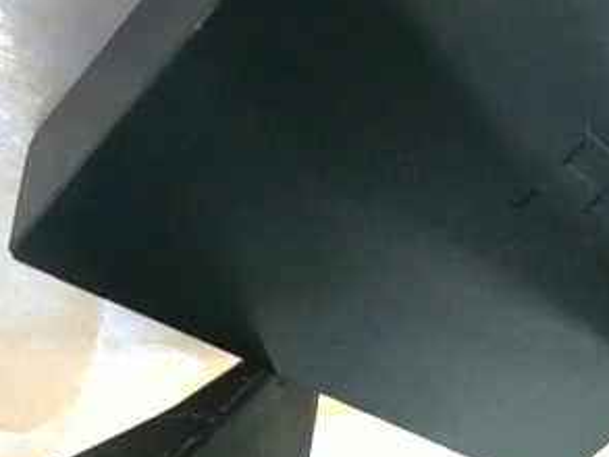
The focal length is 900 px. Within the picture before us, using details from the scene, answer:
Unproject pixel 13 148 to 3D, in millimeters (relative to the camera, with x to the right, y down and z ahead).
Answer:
(-38, -11, 131)

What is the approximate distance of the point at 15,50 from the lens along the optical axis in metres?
0.12

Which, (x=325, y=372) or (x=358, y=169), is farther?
(x=325, y=372)

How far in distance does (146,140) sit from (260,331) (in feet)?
0.10

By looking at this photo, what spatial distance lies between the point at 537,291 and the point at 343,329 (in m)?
0.03

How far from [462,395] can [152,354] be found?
5.3 centimetres

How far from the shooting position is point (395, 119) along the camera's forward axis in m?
0.10

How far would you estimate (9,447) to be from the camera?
16.6cm

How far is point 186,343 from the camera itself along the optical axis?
156 mm

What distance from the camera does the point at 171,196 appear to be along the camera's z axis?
4.29 inches

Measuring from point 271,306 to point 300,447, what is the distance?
0.03 metres

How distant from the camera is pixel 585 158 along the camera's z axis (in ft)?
0.36

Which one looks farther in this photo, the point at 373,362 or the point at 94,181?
the point at 373,362

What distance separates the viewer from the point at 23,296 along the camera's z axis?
14.6 centimetres

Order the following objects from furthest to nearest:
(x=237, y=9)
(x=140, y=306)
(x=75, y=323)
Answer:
(x=75, y=323) → (x=140, y=306) → (x=237, y=9)

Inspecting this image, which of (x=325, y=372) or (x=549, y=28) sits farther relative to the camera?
(x=325, y=372)

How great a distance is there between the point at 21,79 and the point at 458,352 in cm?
6.9

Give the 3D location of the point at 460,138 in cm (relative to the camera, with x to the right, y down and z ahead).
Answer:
(1.9, -1.1, 10.7)

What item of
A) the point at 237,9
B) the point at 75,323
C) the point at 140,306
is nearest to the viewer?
the point at 237,9

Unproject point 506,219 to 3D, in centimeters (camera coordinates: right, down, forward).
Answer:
(2.6, -0.1, 11.5)

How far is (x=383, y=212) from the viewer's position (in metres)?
0.11

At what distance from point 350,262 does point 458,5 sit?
0.04 meters

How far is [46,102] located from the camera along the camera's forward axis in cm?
12.7
